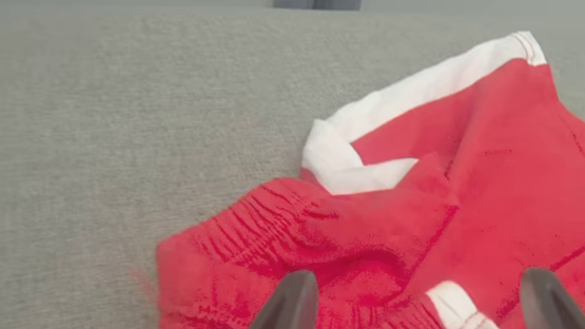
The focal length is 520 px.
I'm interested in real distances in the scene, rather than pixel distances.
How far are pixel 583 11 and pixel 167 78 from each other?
800 mm

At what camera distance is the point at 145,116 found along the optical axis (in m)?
0.241

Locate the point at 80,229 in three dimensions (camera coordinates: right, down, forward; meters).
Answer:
(-0.072, 0.024, 0.199)

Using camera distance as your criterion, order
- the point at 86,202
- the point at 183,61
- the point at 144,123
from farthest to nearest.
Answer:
the point at 183,61 > the point at 144,123 > the point at 86,202

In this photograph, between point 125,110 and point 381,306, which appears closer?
point 381,306

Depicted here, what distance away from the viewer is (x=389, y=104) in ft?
0.831

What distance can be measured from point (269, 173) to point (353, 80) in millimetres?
84

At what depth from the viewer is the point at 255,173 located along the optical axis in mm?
224

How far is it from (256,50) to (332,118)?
68mm

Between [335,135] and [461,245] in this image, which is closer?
[461,245]

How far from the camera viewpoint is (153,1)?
647 mm

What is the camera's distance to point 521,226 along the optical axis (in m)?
0.202

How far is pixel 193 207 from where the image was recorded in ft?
0.686

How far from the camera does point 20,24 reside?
276 millimetres

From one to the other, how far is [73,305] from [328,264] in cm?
8.2

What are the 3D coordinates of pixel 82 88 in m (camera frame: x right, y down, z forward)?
(-0.085, -0.030, 0.249)

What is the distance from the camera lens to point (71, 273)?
0.614 feet

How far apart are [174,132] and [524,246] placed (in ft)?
0.500

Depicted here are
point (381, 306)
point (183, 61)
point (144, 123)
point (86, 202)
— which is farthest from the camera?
point (183, 61)

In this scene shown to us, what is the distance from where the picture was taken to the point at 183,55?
0.276 meters

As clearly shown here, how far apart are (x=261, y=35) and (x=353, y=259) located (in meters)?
0.159

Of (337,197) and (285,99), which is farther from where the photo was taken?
(285,99)

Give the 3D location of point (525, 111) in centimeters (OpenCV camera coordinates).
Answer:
(12.2, -3.0, 26.2)
